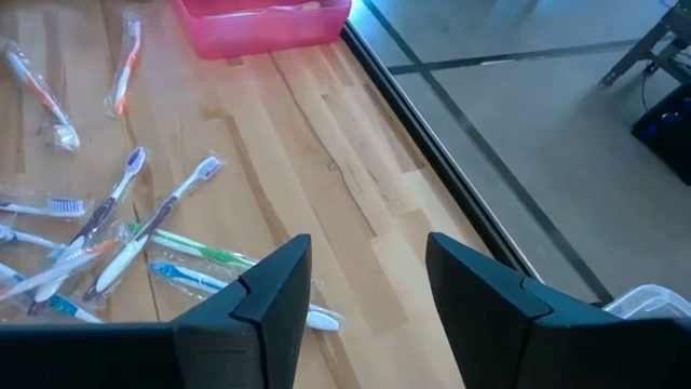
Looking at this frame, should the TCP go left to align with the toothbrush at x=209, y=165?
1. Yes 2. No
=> 1
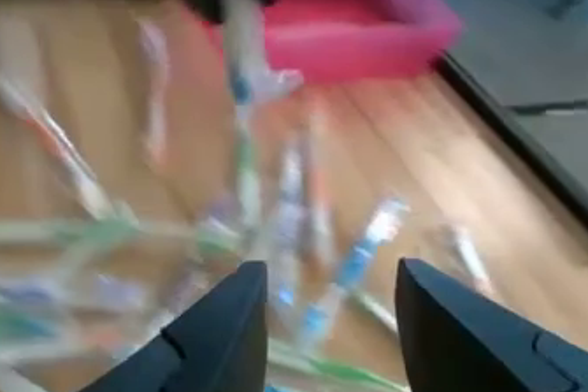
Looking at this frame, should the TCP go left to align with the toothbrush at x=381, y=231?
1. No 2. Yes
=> 1
